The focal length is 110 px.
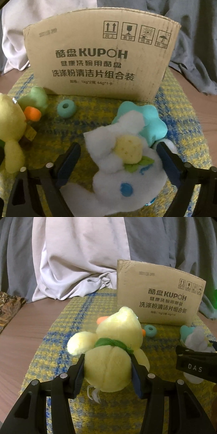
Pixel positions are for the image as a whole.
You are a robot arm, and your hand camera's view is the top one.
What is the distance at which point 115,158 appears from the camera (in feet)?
0.258

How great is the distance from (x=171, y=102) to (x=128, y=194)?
7.69 inches

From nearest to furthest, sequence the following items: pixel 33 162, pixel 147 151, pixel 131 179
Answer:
1. pixel 131 179
2. pixel 147 151
3. pixel 33 162

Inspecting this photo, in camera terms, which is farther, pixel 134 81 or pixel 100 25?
pixel 134 81

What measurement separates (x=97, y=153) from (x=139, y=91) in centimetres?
12.6

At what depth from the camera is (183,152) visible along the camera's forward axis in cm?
12.7

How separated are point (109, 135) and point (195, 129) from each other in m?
0.181

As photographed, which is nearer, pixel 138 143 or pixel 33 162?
pixel 138 143

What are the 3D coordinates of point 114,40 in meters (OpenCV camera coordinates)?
(0.005, -0.083, 0.111)

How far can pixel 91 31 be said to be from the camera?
4.04 inches

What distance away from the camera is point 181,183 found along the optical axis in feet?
0.152

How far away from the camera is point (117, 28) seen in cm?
9.7

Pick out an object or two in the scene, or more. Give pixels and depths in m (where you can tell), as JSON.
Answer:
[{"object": "white plush toy", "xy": [125, 171], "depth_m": 0.076}, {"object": "teal star plush", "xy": [149, 120], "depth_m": 0.140}, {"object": "light green plush", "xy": [36, 99], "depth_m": 0.140}, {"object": "teal ring", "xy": [66, 107]}, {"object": "cardboard box", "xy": [103, 53], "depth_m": 0.126}]

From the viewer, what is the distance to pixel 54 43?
115 millimetres

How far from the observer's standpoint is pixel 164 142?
9.5 cm

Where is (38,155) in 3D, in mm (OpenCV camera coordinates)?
(-108, 69, 122)

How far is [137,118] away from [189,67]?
1.156 ft

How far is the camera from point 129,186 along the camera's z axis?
6.7 cm
